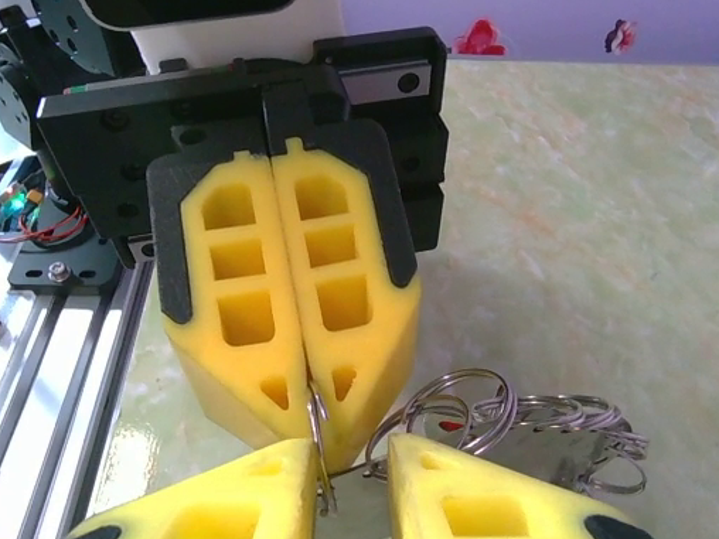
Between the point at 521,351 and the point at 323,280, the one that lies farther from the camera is the point at 521,351.
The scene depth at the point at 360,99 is 0.148 m.
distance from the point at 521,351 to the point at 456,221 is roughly 0.119 m
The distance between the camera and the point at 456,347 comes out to 0.354 m.
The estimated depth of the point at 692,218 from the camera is 0.449 m.
